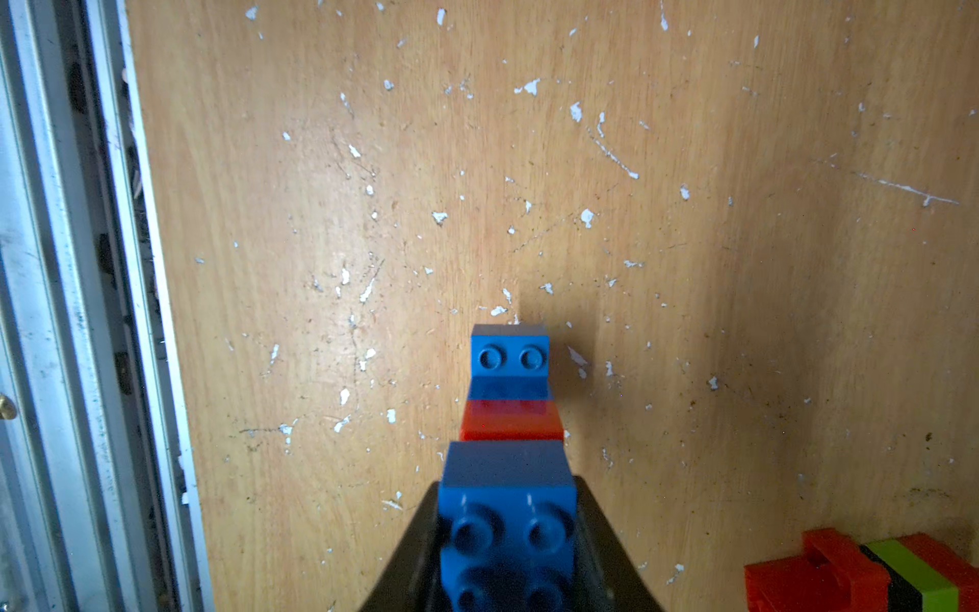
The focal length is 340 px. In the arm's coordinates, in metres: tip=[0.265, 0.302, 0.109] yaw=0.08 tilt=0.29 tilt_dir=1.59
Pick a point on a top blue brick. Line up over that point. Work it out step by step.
Top blue brick: pixel (511, 349)
Going straight down, the gripper lands at: (497, 498)
Offset right in the image: about 0.006 m
Offset up in the image: about 0.027 m
Image right, in the arm's axes = (cos(yaw), sin(yaw)) = (cos(0.08), sin(0.08)) = (0.997, 0.080)
Image up, in the arm's axes = (-sin(yaw), cos(yaw)) = (-0.080, 0.997)
Move = offset right * image right + offset up * image up = 0.006 * (0.997, 0.080) + 0.027 * (-0.080, 0.997) = (0.004, 0.027) m
New position = tip + move = (0.265, 0.302) + (0.004, 0.027) = (0.269, 0.329) m
Distance to move = sqrt(0.004^2 + 0.027^2) = 0.027 m
Lined up before moving (within 0.02 m)? 0.027 >= 0.02, so no
